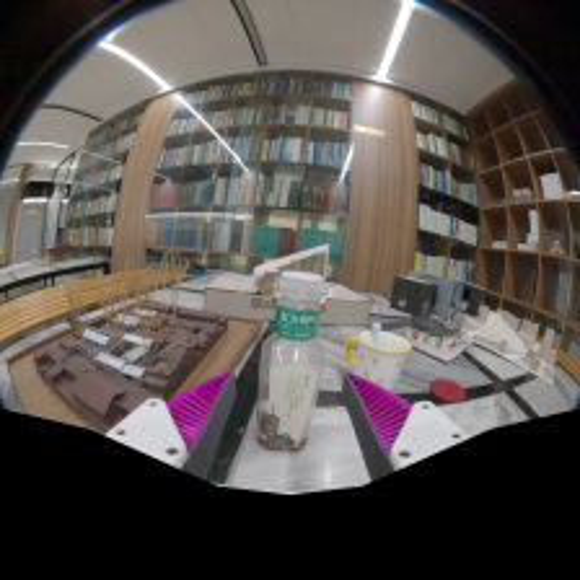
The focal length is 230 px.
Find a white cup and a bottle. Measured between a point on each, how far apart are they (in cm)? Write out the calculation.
White cup: at (381, 366), depth ≈ 33.3 cm
Bottle: at (291, 366), depth ≈ 19.5 cm
Difference across the image ≈ 15.9 cm
Depth difference = 33.3 - 19.5 = 13.8 cm
Straight-line distance = √(difference across the image² + depth difference²) = √(15.9² + 13.8²) = 21.1 cm
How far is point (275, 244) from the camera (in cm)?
218.1
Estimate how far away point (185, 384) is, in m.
0.305
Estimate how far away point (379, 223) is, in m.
2.028
